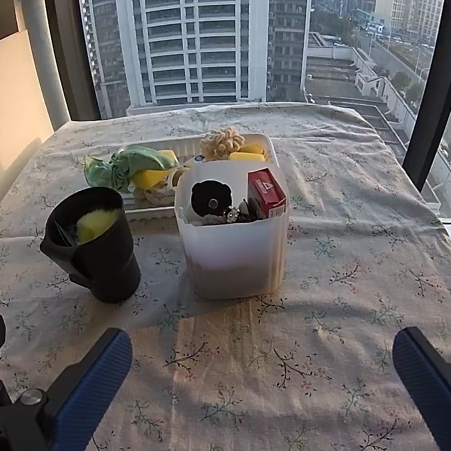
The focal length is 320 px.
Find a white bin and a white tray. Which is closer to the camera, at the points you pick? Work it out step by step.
White bin: pixel (230, 259), depth: about 29.9 cm
White tray: pixel (187, 147), depth: about 54.9 cm
Compare the depths: 29.9 < 54.9
Closer: white bin
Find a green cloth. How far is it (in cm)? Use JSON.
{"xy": [115, 173], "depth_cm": 41.0}
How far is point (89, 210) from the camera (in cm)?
31.4
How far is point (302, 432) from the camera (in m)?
0.26
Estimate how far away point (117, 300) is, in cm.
34.1
